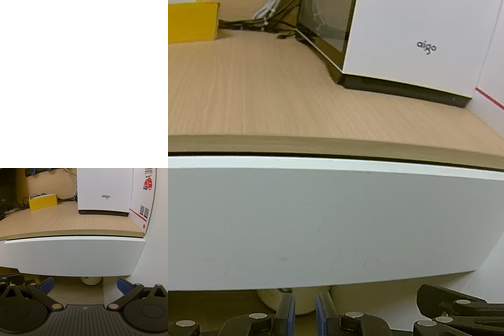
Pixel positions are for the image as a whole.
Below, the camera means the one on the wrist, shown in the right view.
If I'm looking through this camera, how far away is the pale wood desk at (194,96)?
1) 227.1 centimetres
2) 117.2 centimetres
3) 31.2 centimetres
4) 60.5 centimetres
3)
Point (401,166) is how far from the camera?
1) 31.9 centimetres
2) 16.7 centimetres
1)
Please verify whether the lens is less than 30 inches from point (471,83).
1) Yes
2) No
1)
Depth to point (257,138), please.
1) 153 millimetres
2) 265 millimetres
2)
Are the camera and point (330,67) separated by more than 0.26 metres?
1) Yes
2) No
1)
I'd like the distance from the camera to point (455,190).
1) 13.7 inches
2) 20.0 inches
1)
